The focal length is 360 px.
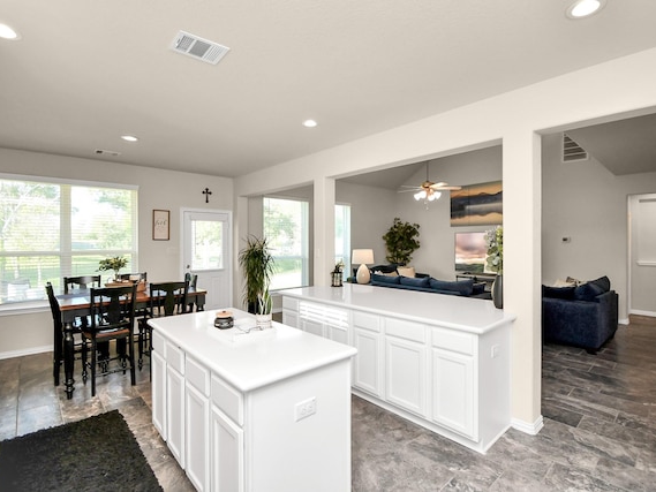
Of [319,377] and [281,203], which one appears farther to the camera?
[281,203]

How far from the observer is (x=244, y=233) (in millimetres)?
6697

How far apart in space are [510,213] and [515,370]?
1.22 m

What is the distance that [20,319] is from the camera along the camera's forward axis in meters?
4.75

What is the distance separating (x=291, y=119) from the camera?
352cm

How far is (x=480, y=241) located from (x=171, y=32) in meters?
7.07

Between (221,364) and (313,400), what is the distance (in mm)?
462

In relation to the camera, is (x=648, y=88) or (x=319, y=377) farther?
(x=648, y=88)

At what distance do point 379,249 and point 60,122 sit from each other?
6646 mm

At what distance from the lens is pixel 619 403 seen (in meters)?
3.02

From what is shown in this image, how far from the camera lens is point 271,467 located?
1.56m

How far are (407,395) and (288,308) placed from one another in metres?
1.75

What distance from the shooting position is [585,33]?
200cm

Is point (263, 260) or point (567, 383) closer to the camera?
point (567, 383)

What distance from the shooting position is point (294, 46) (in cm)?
221

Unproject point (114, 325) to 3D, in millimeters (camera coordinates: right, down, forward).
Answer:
(-2139, 800, 3643)

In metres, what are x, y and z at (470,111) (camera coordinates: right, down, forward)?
(1.24, -1.17, 3.03)

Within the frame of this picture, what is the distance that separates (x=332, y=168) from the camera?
4.52 metres

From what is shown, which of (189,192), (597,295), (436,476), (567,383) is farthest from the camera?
(189,192)

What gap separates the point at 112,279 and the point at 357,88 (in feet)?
13.2

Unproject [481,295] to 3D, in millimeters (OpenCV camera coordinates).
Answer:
(2130, 687, 4860)

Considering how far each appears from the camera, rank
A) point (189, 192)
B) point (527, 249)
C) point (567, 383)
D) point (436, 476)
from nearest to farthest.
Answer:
point (436, 476), point (527, 249), point (567, 383), point (189, 192)

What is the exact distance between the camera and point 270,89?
2.85 metres
